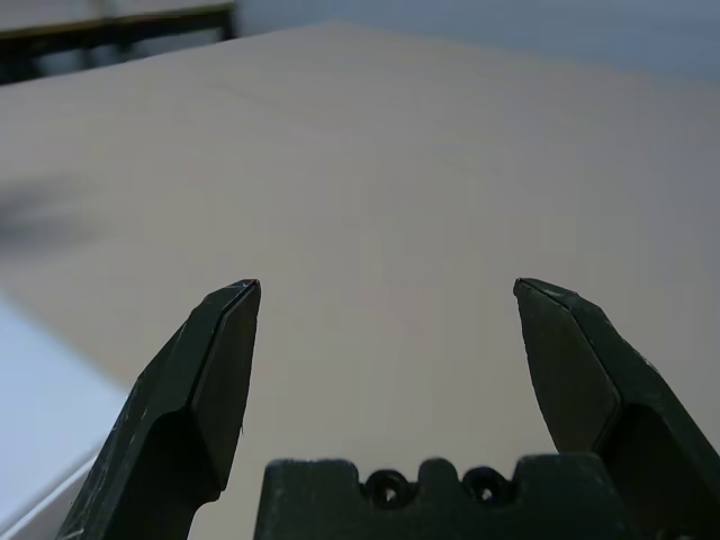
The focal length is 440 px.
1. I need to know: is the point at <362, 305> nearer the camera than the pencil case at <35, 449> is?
no
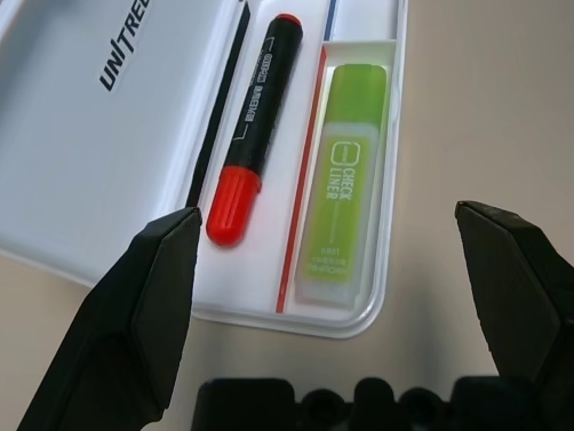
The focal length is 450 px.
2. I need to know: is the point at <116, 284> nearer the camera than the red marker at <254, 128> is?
yes
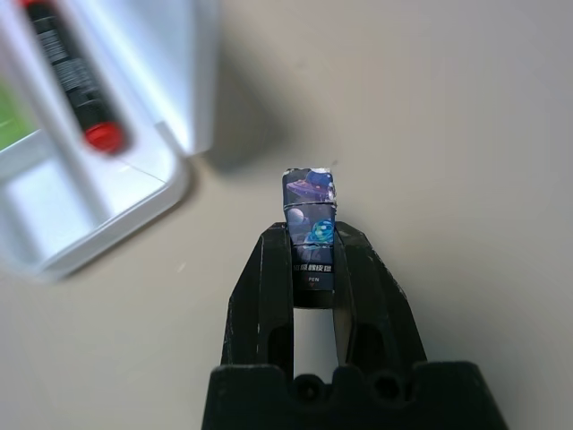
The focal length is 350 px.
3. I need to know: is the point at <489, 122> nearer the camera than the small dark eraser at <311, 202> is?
no
